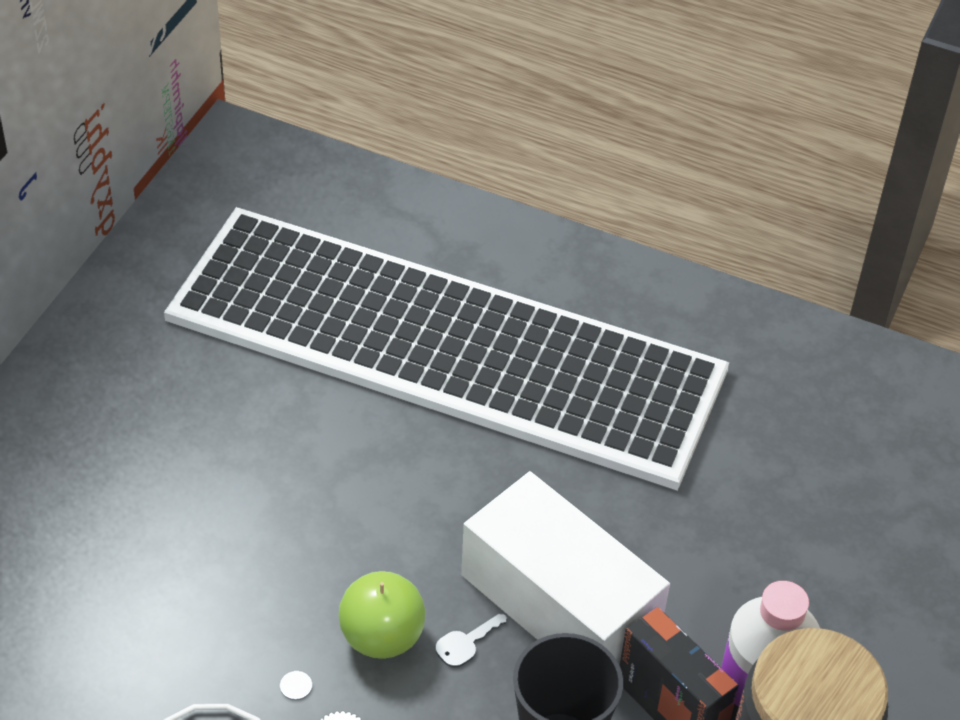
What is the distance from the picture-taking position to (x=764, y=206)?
9.169 ft

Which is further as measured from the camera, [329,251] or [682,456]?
[329,251]

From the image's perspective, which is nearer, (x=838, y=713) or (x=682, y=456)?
(x=838, y=713)

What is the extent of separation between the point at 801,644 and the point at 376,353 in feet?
1.529

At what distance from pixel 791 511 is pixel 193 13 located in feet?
2.129

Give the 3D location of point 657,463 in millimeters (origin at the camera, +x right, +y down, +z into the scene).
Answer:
(135, 78, 1509)

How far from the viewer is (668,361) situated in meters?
1.572

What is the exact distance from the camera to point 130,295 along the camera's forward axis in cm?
162.1

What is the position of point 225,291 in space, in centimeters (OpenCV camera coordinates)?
(-20.5, -5.5, 160.4)

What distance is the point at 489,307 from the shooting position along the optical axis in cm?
160.3

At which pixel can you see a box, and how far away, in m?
(673, 673), 1.323 m

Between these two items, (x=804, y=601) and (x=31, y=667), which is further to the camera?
(x=31, y=667)

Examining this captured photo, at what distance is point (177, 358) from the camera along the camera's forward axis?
5.179 ft

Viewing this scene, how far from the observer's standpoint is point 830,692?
4.011 ft

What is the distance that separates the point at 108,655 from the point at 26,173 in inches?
14.67

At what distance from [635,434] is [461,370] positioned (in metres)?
0.146

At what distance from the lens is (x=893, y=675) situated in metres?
1.410

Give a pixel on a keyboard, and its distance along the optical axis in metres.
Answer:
(453,346), 1.575 metres

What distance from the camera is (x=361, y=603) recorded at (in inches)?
53.96
